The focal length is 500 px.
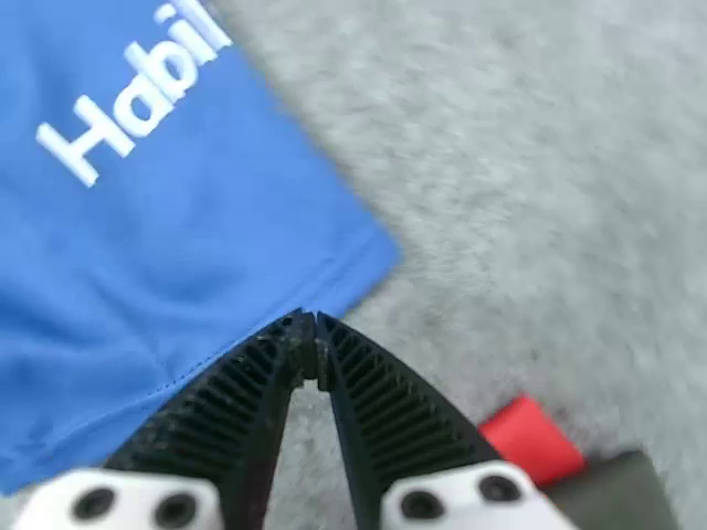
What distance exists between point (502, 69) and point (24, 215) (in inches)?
6.43

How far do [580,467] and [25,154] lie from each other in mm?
225

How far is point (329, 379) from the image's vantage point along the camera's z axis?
0.116 meters

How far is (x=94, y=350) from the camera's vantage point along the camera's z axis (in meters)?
0.172

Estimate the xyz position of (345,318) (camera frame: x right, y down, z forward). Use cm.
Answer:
(-0.1, 2.2, 18.2)

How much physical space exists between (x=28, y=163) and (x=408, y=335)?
0.139 meters

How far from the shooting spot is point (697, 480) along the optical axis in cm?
21.7

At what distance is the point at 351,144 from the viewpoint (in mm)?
167

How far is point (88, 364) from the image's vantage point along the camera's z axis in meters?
0.173

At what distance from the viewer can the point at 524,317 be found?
19.0cm

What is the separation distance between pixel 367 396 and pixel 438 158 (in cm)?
9.9

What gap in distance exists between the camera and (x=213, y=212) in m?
0.167

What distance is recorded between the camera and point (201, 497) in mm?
73

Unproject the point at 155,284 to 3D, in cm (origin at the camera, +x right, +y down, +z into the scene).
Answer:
(-6.5, 0.9, 17.0)

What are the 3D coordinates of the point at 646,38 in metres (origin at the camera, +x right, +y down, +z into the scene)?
(0.102, -0.075, 0.170)

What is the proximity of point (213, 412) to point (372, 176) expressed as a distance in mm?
102

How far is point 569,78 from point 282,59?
97mm

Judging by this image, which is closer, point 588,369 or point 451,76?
point 451,76

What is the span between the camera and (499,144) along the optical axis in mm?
173

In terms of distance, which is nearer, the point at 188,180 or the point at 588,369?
the point at 188,180
